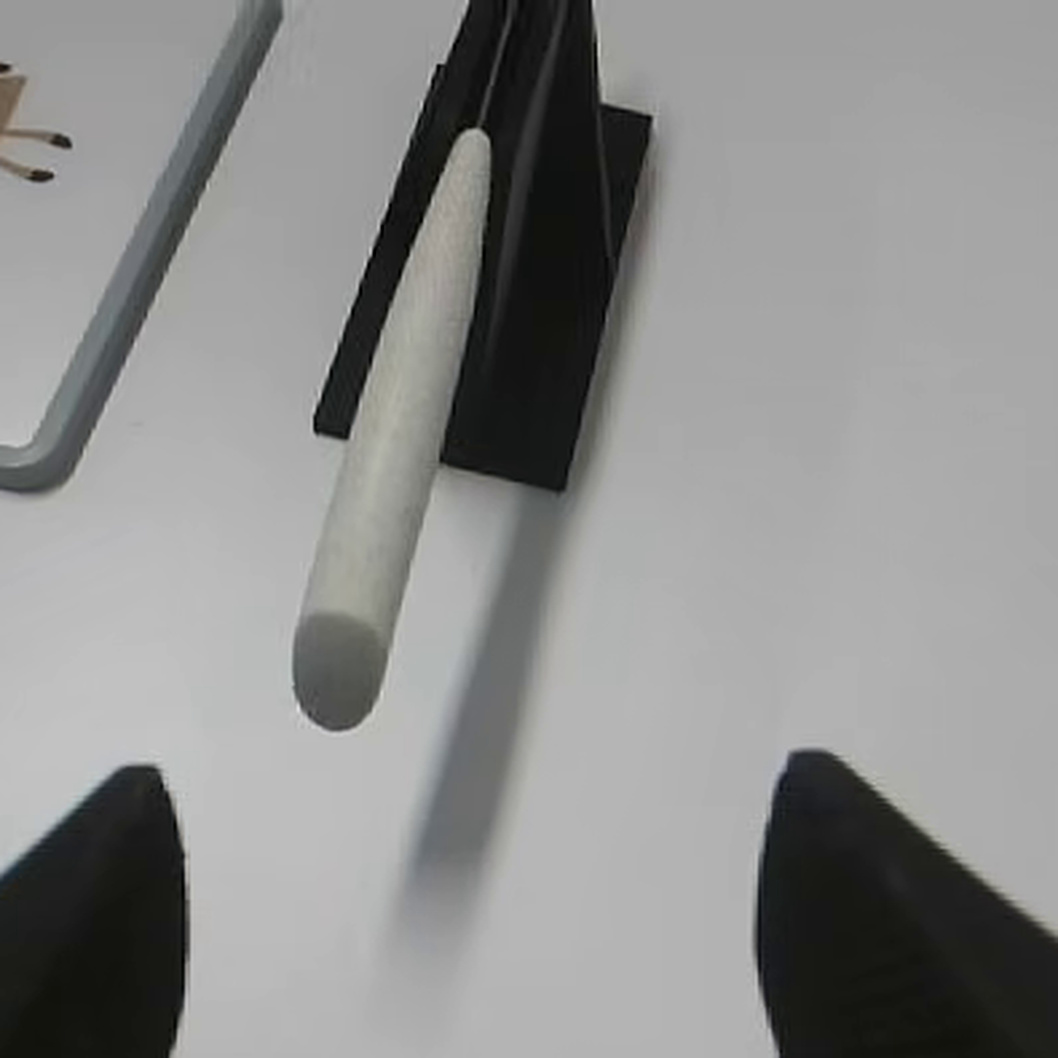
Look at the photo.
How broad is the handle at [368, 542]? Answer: About 1.8 cm.
